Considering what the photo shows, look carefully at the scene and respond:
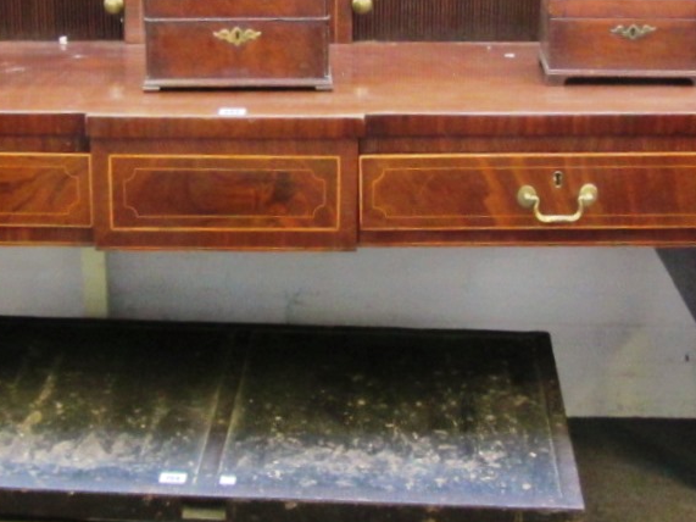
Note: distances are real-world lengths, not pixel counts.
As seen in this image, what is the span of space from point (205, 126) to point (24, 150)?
276 millimetres

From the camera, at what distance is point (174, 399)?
2.68 metres

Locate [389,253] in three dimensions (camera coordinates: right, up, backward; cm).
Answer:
(9, 2, -349)

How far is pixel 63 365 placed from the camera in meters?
2.79

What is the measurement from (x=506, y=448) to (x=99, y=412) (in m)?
0.67

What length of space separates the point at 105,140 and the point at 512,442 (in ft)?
2.70

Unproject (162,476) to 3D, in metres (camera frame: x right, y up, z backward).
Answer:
(-0.29, -0.33, -2.43)

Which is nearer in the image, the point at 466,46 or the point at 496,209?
the point at 496,209

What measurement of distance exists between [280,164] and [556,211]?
0.42 metres

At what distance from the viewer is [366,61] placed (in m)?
2.70

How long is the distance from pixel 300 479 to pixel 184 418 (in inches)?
10.8

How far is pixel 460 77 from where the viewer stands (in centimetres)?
257

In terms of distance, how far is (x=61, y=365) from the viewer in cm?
279

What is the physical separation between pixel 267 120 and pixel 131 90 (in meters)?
0.28

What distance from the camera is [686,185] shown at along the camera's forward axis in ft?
7.78

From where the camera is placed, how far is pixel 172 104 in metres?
2.38

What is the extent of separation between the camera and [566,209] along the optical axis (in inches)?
93.4

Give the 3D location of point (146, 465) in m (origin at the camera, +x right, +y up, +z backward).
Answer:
(-0.32, -0.32, -2.46)

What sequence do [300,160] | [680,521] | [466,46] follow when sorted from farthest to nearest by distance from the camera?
[680,521], [466,46], [300,160]

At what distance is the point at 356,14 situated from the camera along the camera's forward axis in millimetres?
2834

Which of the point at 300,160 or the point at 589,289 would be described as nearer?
the point at 300,160

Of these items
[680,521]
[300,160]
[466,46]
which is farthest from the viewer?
[680,521]

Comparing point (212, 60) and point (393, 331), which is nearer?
point (212, 60)
